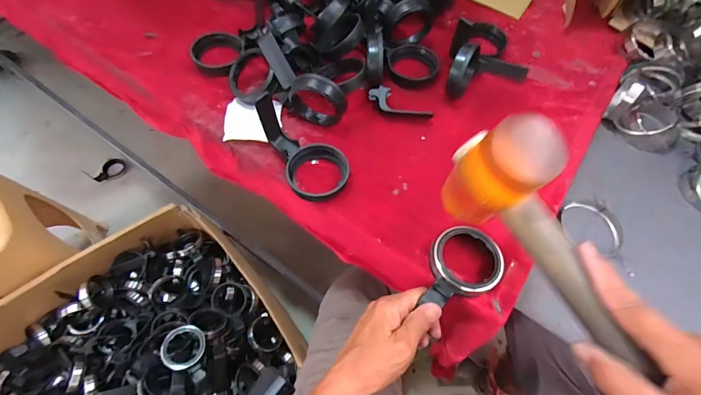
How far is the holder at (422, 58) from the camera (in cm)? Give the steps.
Edge pixels: (387, 64), (439, 64)
Physical size ≈ 7.6 cm
Apparent size = 439 - 387 = 52 px
Focal length ≈ 360 px
Depth = focal length × physical size / apparent size = 360 × 7.6 / 52 = 52.6 cm
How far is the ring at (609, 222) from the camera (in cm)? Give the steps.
Edge pixels: (561, 207), (620, 248)
Physical size ≈ 8.6 cm
Apparent size = √((620 - 561)² + (248 - 207)²) = 72 px
Depth = focal length × physical size / apparent size = 360 × 8.6 / 72 = 43.0 cm
